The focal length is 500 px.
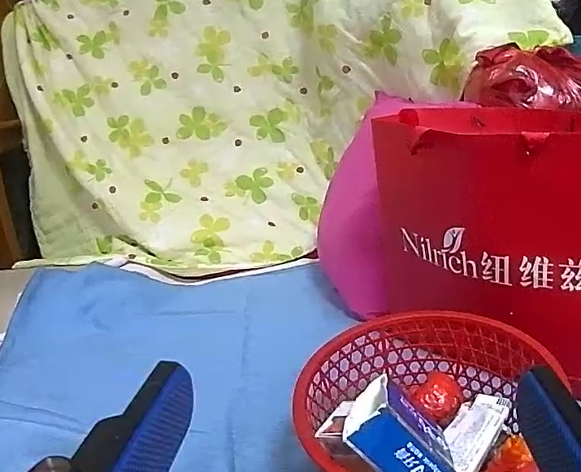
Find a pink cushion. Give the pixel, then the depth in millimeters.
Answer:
(350, 227), 814 millimeters

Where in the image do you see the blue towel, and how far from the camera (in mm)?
(211, 471), 522 mm

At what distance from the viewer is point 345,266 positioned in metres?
0.831

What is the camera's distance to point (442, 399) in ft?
1.467

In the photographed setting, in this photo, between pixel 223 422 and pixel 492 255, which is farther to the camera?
pixel 223 422

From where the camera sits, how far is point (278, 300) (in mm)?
940

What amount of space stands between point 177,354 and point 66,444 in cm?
25.3

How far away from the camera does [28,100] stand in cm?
128.5

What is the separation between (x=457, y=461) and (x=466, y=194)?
0.916 feet

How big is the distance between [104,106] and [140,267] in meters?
0.506

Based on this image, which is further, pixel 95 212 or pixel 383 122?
pixel 95 212

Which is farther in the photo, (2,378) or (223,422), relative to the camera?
(2,378)

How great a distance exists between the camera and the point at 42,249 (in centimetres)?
140.2

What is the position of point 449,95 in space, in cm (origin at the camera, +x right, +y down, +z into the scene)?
(28.9, -26.0, 86.3)

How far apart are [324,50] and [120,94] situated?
1.926 feet

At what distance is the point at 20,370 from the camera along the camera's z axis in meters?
0.816

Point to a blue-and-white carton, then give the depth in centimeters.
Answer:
(403, 450), 33.0 centimeters

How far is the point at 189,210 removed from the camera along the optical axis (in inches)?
50.04

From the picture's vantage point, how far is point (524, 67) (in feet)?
2.035

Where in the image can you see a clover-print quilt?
(245, 24)

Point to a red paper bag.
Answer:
(511, 243)

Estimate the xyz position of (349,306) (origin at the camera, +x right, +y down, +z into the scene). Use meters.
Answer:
(0.098, 0.119, 0.828)
